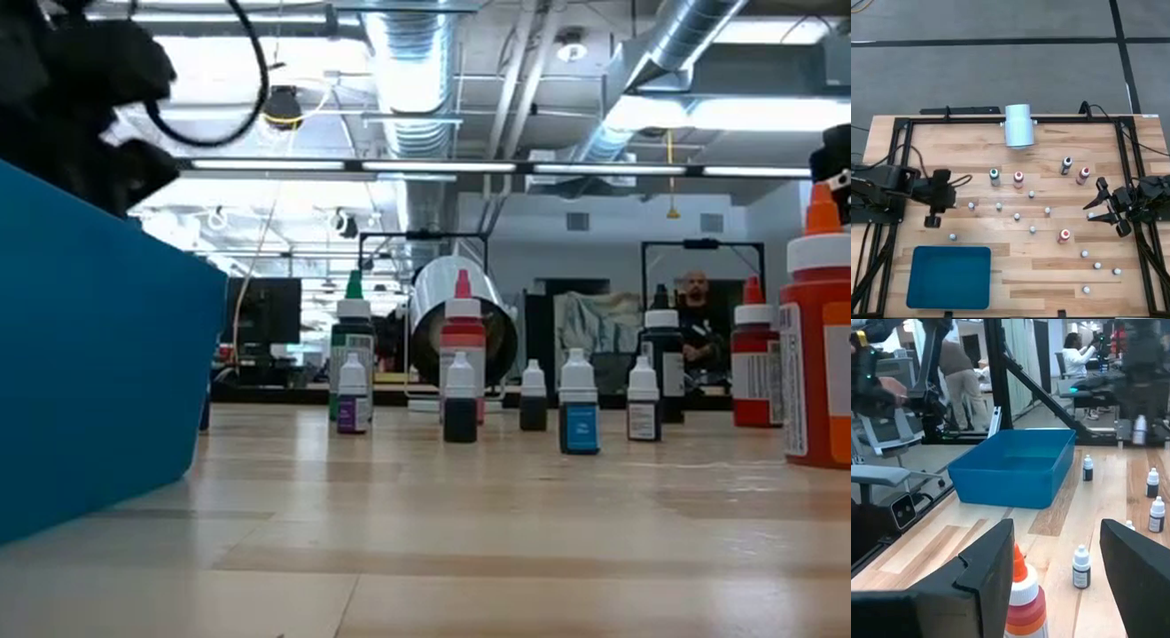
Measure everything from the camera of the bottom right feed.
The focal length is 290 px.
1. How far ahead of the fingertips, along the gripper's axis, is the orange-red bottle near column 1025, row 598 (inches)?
2.2 in
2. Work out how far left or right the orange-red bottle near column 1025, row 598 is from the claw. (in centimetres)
1.3 cm to the left
